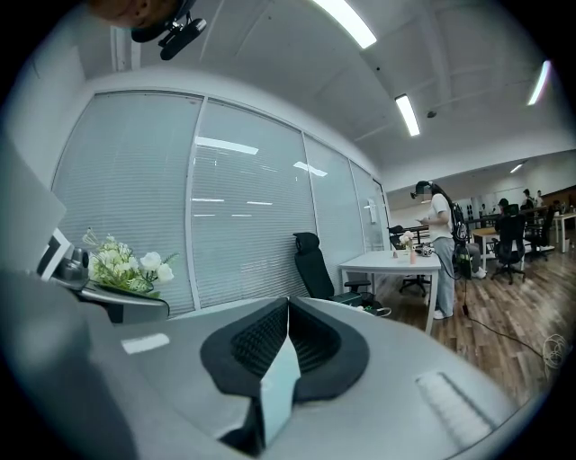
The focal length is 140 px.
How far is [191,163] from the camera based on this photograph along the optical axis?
28.56 inches

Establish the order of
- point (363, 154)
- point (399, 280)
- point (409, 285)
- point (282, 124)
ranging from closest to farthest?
point (282, 124) → point (409, 285) → point (399, 280) → point (363, 154)

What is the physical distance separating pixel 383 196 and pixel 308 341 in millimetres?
4212

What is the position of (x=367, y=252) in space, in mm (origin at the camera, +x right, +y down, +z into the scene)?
(1264, 353, 1976)

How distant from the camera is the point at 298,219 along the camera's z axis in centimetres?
119.8

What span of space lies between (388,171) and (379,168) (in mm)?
274

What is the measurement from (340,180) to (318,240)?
110.1 cm

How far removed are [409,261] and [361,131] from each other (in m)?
3.196

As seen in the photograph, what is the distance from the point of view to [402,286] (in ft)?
5.926

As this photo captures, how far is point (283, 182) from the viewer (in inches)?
45.17

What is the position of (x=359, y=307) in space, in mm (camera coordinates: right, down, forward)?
(532, 575, 870)

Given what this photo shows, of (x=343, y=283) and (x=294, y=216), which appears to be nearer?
(x=294, y=216)

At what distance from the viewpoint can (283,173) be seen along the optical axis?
3.808 ft

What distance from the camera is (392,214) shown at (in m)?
3.642

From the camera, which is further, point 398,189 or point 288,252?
point 398,189

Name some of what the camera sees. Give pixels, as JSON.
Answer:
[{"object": "person", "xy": [440, 248]}]

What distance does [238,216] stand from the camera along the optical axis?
888 mm

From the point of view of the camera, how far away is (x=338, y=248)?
4.987 feet
